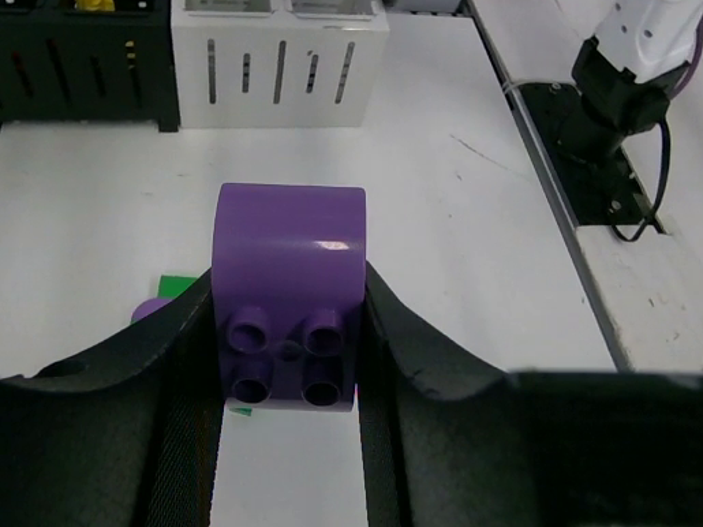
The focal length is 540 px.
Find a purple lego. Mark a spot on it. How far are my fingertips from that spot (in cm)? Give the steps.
Where the fingertips would meet: pixel (293, 270), depth ≈ 14.9 cm
Purple lego: pixel (287, 271), depth ≈ 10.7 cm
Ahead = object depth - fingertip depth = 10.7 - 14.9 = -4.2 cm
Right of the fingertips ≈ 0.0 cm
Down from the fingertips ≈ -0.5 cm
Total distance = sqrt(ahead^2 + right^2 + down^2) = sqrt((-4.2)^2 + 0.0^2 + (-0.5)^2) = 4.2 cm
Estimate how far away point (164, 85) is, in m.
0.486
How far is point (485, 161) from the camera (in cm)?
57.2
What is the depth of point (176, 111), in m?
0.515
